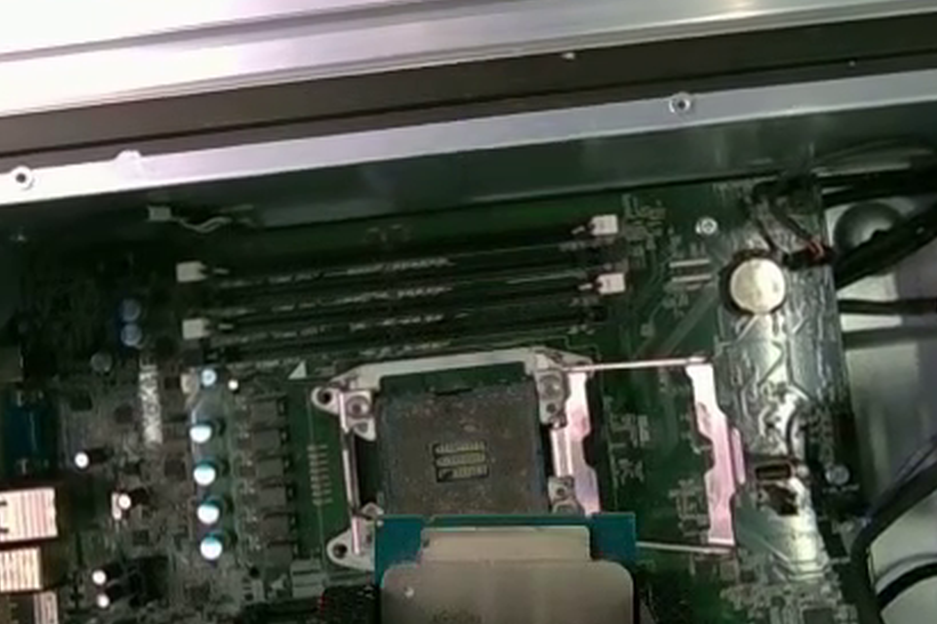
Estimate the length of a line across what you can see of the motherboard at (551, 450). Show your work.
True span ≈ 30.2 cm
Endpoints: (7, 452), (851, 450)
Span in pixels = √((851 - 7)² + (452 - 450)²) = 844 px
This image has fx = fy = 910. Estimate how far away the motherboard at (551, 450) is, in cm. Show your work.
Distance from the camera = focal length × true span / span in pixels = 910 × 30.2 / 844 = 32.6 cm
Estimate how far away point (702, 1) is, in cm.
35.4
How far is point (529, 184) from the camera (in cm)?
30.9
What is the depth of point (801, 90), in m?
0.185
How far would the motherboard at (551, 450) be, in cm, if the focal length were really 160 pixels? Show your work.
Distance from the camera = focal length × true span / span in pixels = 160 × 30.2 / 844 = 5.7 cm
